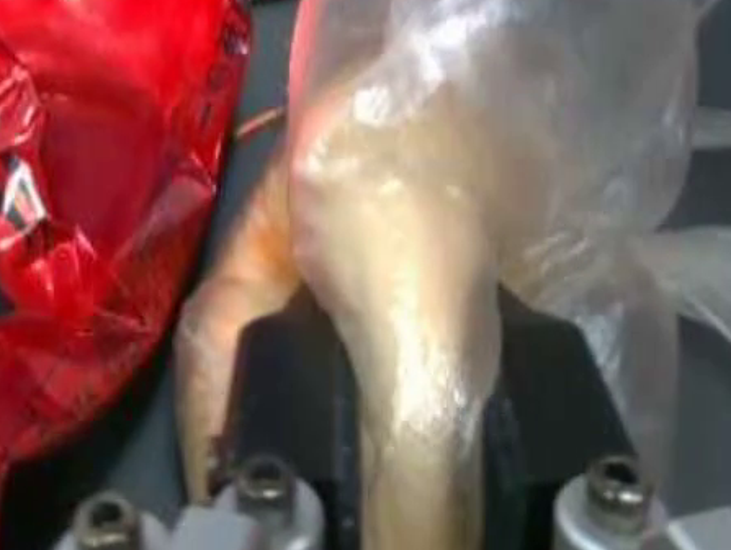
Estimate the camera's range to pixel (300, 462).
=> Estimated at 9.0cm.
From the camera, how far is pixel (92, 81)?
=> Its depth is about 14.8cm.
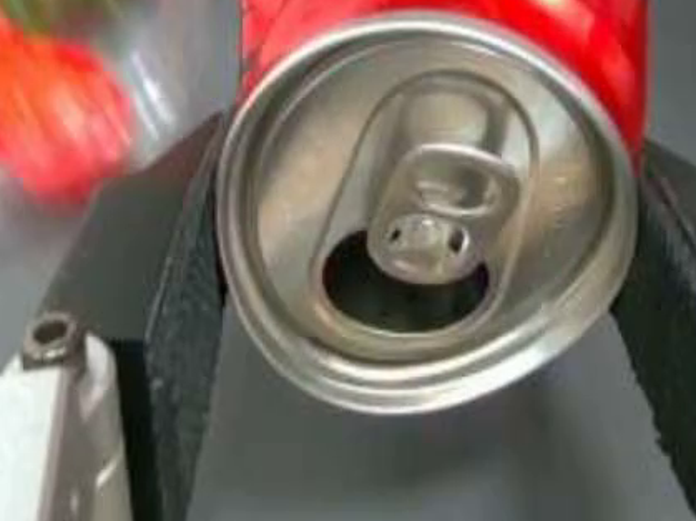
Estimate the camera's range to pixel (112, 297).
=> Estimated at 9.3cm.
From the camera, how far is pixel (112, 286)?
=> Its depth is about 9.5cm.
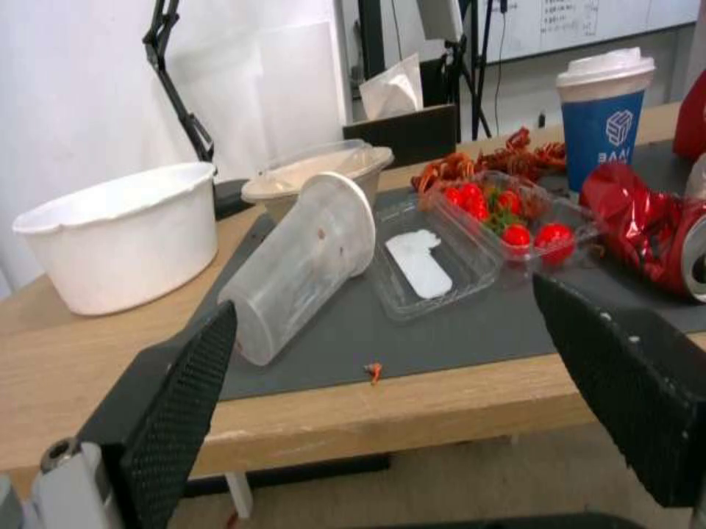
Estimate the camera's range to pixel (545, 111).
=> Estimated at 272.7cm.
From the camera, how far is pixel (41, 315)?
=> Its depth is about 44.6cm.
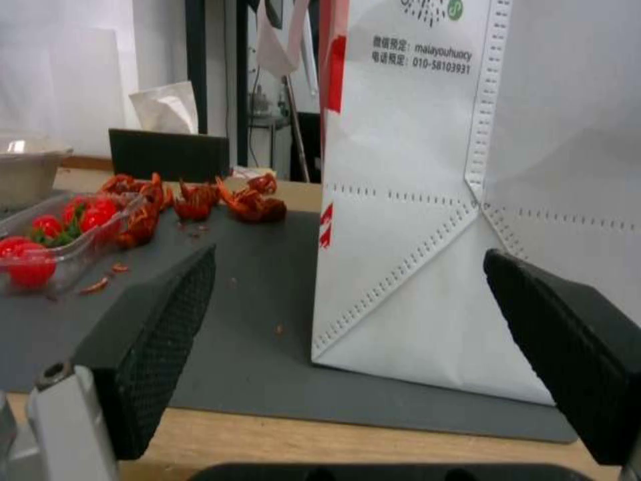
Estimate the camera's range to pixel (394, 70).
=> Estimated at 18.1cm.
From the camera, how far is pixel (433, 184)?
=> Its depth is about 19.0cm.
